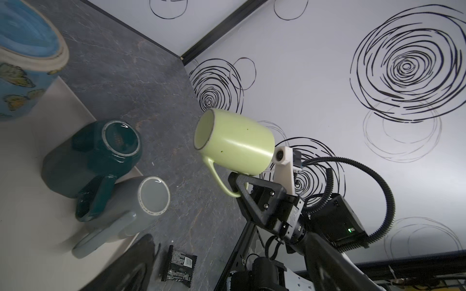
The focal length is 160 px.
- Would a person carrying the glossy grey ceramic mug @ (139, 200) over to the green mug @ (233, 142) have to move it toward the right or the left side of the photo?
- right
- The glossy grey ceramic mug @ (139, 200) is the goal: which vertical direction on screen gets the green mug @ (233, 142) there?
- down
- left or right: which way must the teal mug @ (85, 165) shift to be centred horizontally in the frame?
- right
